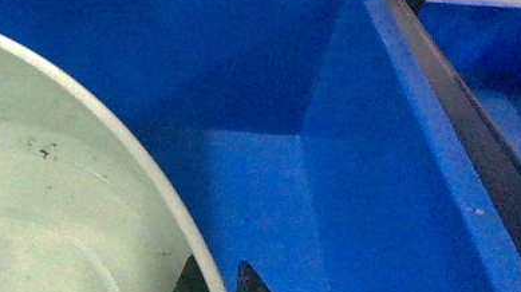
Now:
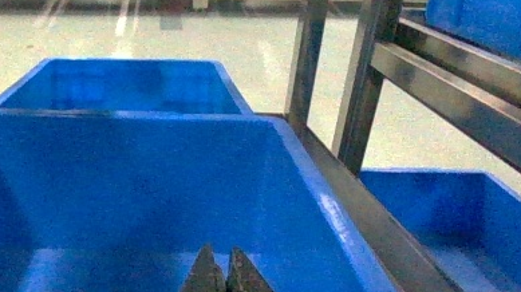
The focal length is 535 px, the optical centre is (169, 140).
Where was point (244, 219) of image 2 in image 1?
[296, 96]
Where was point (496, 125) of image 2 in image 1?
out of view
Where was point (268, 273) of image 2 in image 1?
[322, 172]
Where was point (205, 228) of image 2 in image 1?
[246, 104]
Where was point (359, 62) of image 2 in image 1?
out of view
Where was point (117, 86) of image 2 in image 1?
out of view
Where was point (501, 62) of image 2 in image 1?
out of view
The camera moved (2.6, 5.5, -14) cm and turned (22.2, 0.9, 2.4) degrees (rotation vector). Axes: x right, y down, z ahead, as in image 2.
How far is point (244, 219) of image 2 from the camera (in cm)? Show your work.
Same point in image 1: (296, 96)
Lens distortion: small
With the camera's turn undone = (296, 96) rotated by (-22.2, -0.9, -2.4) degrees = (295, 303)
Disparity in y = 303 - 219 = 84 px
Pixels from centre = 303 - 140 = 163 px
Depth = (focal length * move down - pixels from centre * move ahead) / disparity = (535 * 5.5 - 163 * (-14)) / 84 = (2942.5 - (-2282)) / 84 = 5224.5 / 84 = 62.2 cm
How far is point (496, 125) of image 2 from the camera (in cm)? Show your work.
Same point in image 1: out of view, so can't triangulate
Depth by eye ~ 62.3 cm
